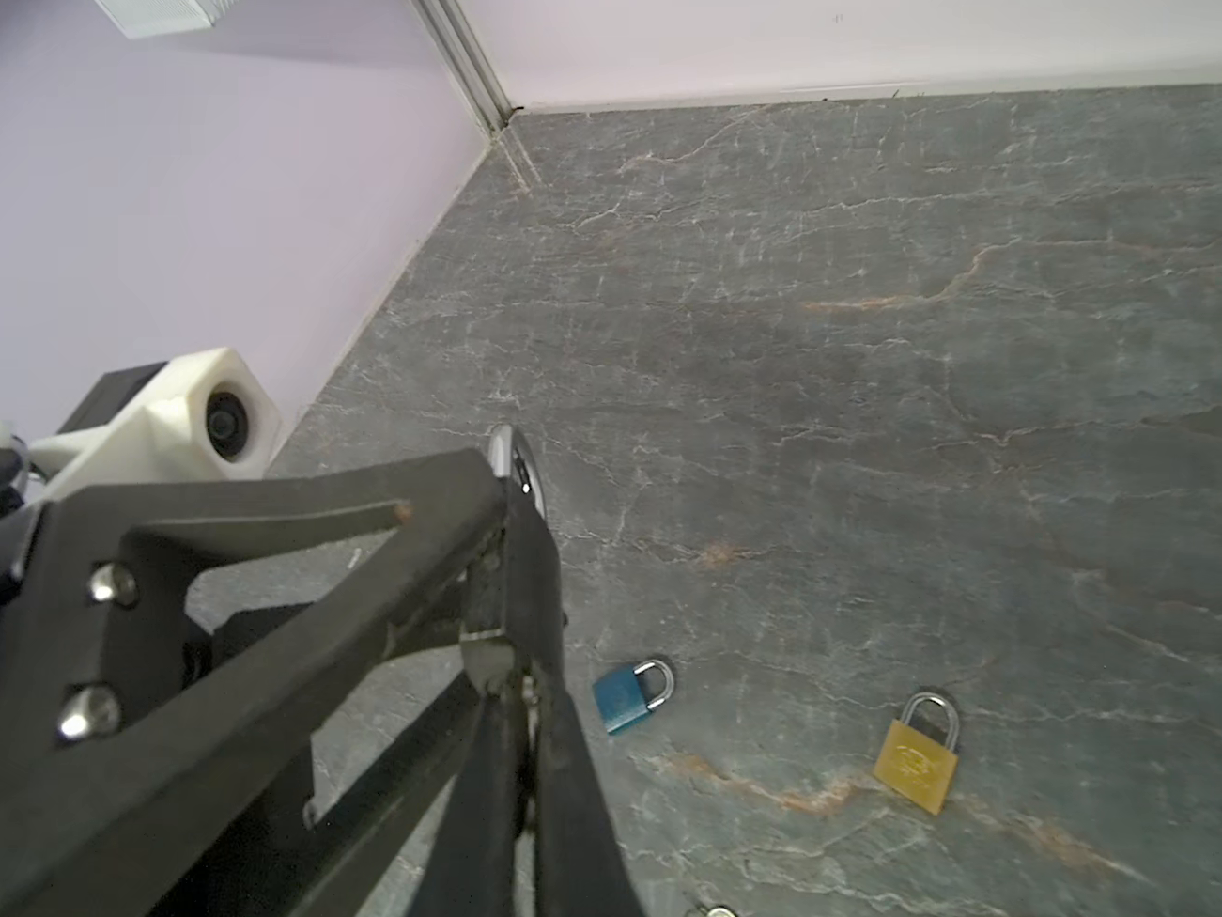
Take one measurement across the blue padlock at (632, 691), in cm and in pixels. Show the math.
True span ~ 4.3 cm
Edge pixels: (599, 709), (672, 671)
Span in the image = sqrt((672 - 599)**2 + (709 - 671)**2) = 82 px
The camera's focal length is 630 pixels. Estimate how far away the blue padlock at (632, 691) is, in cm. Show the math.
Distance = focal length * true span / span in the image = 630 * 4.3 / 82 = 33.0 cm
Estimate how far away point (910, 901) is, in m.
0.25
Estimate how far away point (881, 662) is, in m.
0.30
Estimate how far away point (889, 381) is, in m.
0.37
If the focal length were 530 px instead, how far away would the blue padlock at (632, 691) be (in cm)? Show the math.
Distance = focal length * true span / span in the image = 530 * 4.3 / 82 = 27.8 cm
